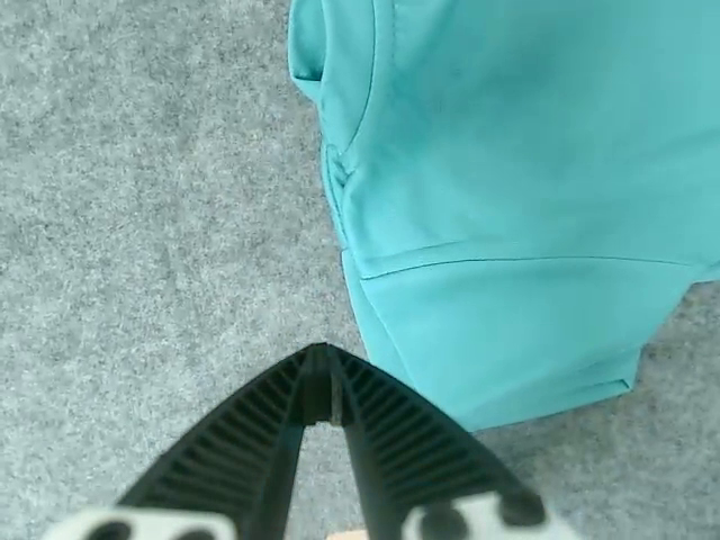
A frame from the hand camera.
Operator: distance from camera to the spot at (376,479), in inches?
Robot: The camera sees the spot at (376,479) at a depth of 3.5 in.
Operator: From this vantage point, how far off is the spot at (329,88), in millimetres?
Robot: The range from the camera to the spot at (329,88) is 211 mm.
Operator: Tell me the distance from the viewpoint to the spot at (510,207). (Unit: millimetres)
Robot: From the viewpoint of this photo, the spot at (510,207) is 221 mm away.
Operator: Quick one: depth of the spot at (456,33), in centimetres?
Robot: The camera is separated from the spot at (456,33) by 20.5 cm.
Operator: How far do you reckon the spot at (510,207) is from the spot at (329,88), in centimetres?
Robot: The Euclidean distance from the spot at (510,207) to the spot at (329,88) measures 9.2 cm.
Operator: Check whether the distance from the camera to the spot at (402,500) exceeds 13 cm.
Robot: Nope.
